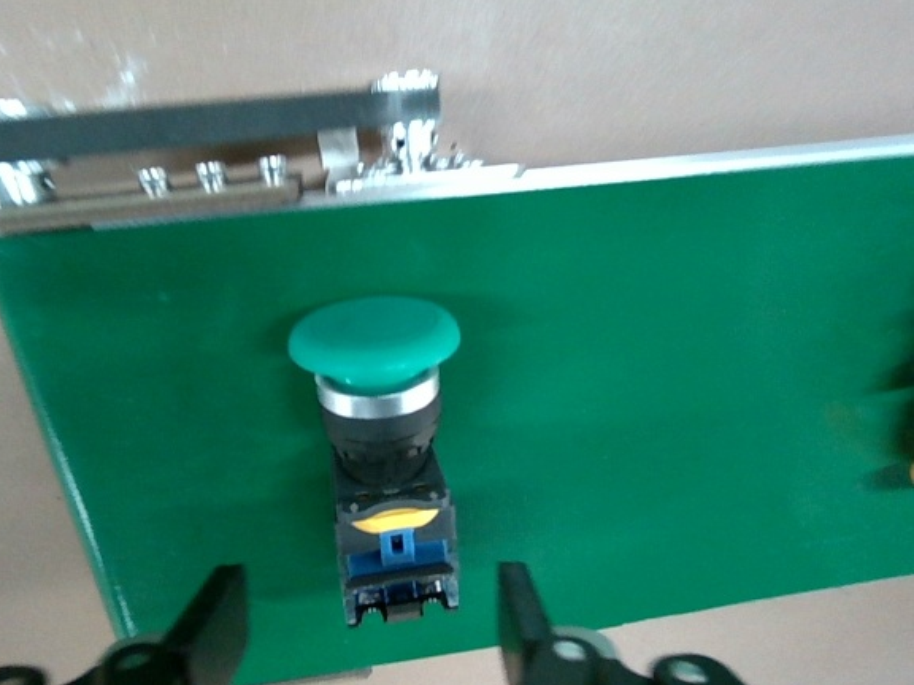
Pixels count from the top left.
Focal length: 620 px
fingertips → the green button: 2.7 inches
